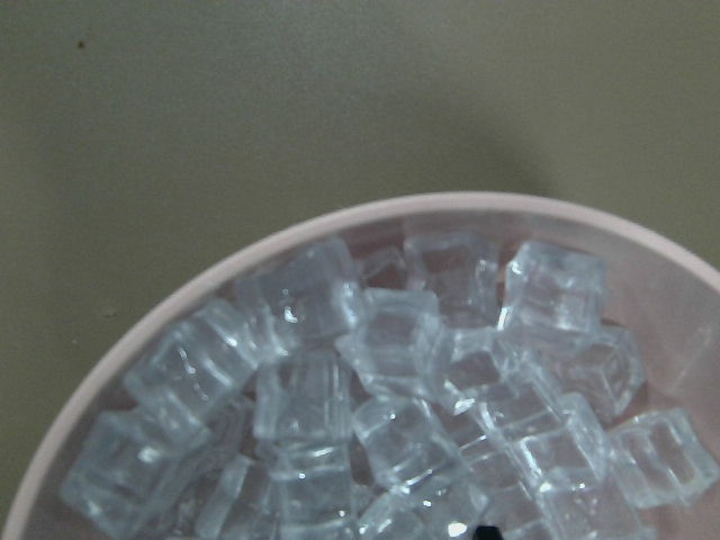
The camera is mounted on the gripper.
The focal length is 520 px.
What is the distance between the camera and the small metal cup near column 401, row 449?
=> I can't tell, because I don't see any small metal cup.
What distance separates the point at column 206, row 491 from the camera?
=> Around 14.6 centimeters.
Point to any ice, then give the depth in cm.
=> column 389, row 344, 13.6 centimeters
